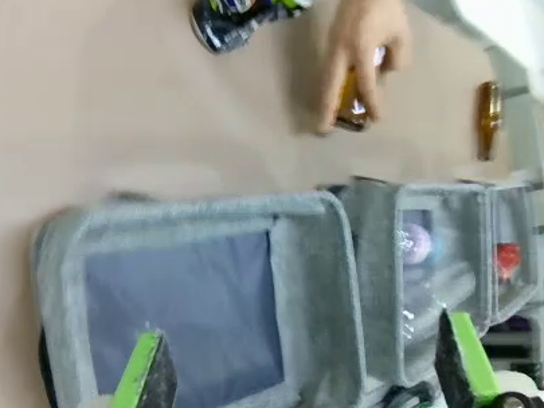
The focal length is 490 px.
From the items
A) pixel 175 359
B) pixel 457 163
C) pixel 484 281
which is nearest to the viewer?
pixel 175 359

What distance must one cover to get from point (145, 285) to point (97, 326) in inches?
2.22

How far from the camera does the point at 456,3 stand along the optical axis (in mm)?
1046

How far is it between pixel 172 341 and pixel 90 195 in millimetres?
146

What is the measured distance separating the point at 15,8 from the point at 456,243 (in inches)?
26.22

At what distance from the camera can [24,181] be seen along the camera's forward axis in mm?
346

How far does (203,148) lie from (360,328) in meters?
0.24

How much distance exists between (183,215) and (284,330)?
0.673ft

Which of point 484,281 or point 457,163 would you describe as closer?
point 484,281

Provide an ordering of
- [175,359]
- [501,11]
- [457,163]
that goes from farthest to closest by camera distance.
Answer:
[501,11]
[457,163]
[175,359]

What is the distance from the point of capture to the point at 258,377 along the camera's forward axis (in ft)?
1.55

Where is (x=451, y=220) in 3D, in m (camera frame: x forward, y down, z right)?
(0.728, 0.026, 0.282)

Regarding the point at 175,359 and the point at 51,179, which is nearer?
the point at 51,179

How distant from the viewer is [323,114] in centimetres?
54.5

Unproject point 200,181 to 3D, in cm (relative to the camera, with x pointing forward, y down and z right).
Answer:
(46.4, -2.1, -6.8)

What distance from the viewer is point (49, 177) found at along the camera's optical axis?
0.36m

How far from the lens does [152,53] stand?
439 millimetres

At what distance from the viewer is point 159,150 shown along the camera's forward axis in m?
0.43

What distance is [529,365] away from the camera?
1792 mm

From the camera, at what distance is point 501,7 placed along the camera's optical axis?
1.31 metres

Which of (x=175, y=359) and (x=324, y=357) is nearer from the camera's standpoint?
(x=175, y=359)

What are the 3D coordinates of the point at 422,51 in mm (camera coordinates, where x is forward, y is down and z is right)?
(825, -272, 276)
